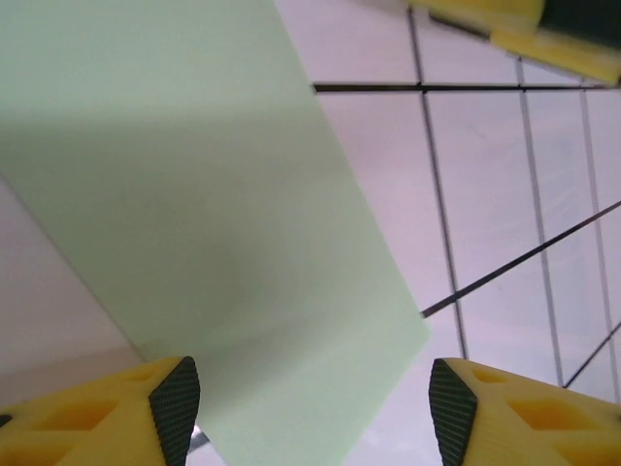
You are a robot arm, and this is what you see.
<question>is the paper at pixel (214, 215) behind point (387, 68) depth-wise</question>
<answer>no</answer>
<question>Is it the case that point (165, 236) is closer to the camera than point (469, 83)?</question>
<answer>yes</answer>
<question>Please report the distance between the lens and point (363, 40). Answer in a sentence.</question>
<answer>Its depth is about 15.4 cm.</answer>
<question>Quick check: how far is point (363, 40) from the paper at pixel (214, 215)? Tell me briefly.</question>
<answer>Estimated: 9.6 cm.</answer>
<question>Estimate, in the real 3D scene, the distance from point (165, 236) to point (90, 71). Tell me briefly.</question>
<answer>4.6 cm</answer>
<question>In this photo, does point (90, 71) lie less than 20 cm from the point the shot was taken from?</question>
<answer>yes</answer>
<question>is the camera less than 7 cm away from point (222, 228)</question>
<answer>no</answer>
